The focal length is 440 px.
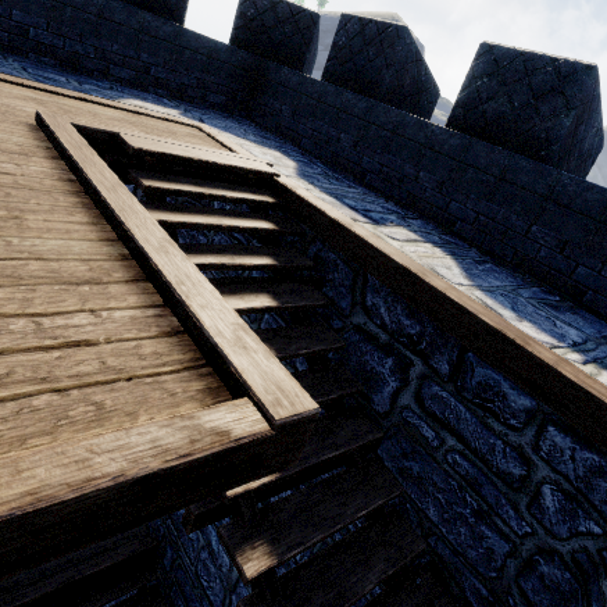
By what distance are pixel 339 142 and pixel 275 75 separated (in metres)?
1.98

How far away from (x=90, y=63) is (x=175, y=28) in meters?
1.29

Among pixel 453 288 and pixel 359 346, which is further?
pixel 359 346

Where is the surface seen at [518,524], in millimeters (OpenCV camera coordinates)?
(1450, 1469, 2959)

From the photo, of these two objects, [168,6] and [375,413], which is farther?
[168,6]

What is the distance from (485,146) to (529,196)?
0.74m

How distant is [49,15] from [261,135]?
2927 millimetres

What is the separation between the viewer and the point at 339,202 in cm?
440

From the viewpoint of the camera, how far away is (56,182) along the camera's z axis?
2505 mm

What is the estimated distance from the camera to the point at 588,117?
422 centimetres

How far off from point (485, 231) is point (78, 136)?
12.3ft

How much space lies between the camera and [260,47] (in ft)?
24.6

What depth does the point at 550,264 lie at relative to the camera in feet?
13.2

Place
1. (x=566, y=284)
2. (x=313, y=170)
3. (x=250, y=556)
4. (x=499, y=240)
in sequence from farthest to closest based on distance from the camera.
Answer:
(x=313, y=170)
(x=499, y=240)
(x=566, y=284)
(x=250, y=556)

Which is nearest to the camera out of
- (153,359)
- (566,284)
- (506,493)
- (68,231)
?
(153,359)

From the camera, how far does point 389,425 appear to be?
12.3ft

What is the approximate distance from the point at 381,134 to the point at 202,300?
4511mm

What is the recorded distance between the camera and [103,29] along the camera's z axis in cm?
593

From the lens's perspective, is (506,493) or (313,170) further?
(313,170)

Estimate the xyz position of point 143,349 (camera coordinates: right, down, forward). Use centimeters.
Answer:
(-52, 15, 152)

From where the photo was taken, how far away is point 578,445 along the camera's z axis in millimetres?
2633

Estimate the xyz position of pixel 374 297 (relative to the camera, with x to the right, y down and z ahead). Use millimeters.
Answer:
(626, -55, 3804)

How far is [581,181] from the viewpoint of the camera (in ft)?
12.3
